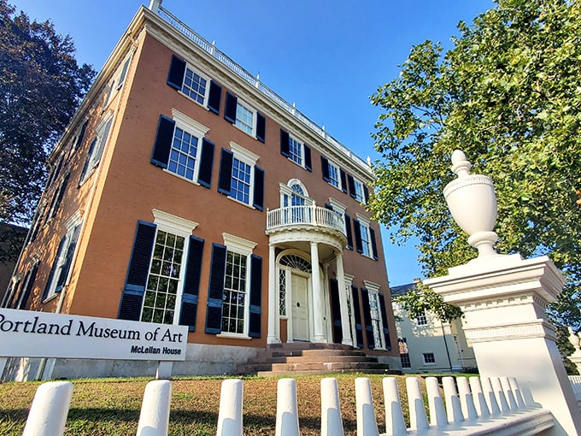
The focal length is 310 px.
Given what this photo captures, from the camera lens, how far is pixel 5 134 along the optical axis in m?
14.2

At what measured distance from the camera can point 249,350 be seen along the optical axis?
9.38 meters

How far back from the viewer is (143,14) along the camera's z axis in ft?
34.6

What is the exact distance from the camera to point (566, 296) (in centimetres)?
1031

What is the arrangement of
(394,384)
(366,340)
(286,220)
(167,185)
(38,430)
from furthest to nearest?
(366,340), (286,220), (167,185), (394,384), (38,430)

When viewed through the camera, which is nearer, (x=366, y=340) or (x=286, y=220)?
(x=286, y=220)

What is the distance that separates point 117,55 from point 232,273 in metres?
9.60

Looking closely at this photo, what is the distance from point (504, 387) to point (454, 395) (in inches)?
22.7

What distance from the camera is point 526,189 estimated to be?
610cm

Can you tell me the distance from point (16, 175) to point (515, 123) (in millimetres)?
20785

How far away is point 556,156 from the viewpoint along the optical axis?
17.4 feet

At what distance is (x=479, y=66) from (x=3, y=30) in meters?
18.8

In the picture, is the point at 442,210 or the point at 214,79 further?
the point at 214,79

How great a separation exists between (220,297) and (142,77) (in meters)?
7.36

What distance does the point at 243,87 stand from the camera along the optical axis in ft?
42.7

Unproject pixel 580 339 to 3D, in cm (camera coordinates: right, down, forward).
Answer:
(677, 284, 723)

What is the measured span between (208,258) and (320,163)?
29.1 feet

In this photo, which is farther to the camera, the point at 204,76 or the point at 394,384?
the point at 204,76

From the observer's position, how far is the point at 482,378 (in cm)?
210

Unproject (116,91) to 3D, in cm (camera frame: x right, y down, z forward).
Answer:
(-612, -447, 1091)

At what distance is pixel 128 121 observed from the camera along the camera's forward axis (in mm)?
9086

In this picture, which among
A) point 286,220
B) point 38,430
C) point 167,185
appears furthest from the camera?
point 286,220

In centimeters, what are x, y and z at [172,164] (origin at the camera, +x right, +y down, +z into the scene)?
(-373, -168, 978)
